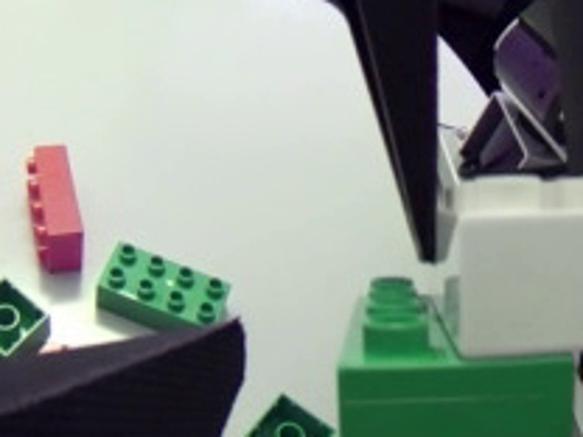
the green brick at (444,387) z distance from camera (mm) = 80
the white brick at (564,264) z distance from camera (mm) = 78
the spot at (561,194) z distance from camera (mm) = 86
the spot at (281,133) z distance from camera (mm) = 453
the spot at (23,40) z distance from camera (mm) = 436
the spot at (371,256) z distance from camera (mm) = 398
